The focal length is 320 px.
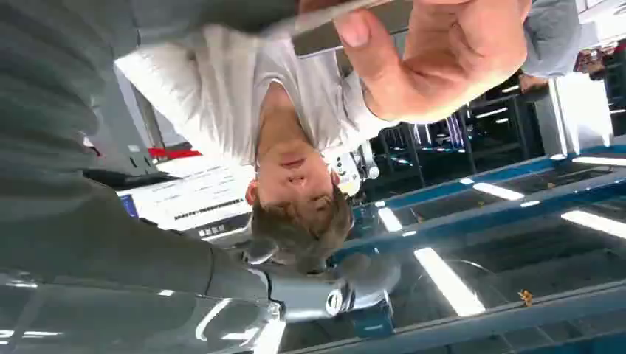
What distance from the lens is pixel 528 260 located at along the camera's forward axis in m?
2.943

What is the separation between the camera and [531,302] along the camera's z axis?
2.068 metres

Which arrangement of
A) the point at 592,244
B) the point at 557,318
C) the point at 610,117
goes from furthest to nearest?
the point at 610,117
the point at 592,244
the point at 557,318

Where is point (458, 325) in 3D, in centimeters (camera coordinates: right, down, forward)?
(95.0, 96.2, 208.2)

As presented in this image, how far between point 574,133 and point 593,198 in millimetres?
1658

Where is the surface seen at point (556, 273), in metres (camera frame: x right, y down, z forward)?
(2.085, 0.811, 2.705)

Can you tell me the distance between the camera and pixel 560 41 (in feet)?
6.001

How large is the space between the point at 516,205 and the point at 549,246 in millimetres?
529

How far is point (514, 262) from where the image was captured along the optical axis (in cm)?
297.0

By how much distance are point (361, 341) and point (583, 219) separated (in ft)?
8.435

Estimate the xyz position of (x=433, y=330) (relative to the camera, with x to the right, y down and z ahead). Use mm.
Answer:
(795, 1002, 2097)

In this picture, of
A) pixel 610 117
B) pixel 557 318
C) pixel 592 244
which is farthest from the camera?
pixel 610 117

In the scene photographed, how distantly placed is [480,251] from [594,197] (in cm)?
137.1

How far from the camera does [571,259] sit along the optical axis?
2.812 metres

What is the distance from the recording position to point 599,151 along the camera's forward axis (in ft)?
14.938

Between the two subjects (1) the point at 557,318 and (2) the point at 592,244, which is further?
(2) the point at 592,244

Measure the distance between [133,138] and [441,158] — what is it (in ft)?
17.236

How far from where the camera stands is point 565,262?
279.5 centimetres

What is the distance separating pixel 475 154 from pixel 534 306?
152.78 inches

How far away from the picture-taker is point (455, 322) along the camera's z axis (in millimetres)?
2099

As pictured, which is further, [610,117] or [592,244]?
[610,117]

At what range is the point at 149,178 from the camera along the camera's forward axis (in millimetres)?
1365
